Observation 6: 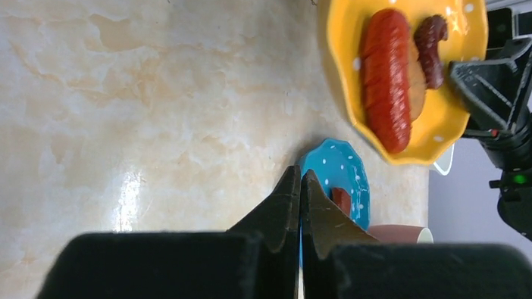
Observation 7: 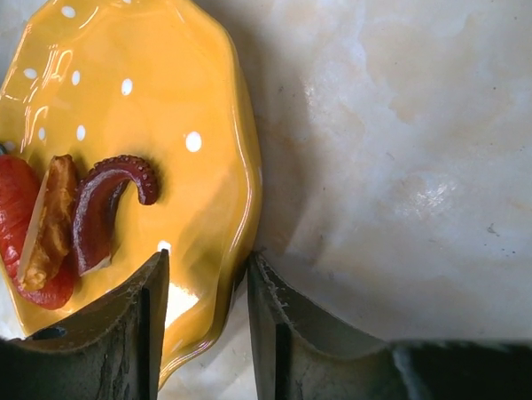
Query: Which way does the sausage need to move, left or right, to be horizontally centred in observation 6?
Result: left
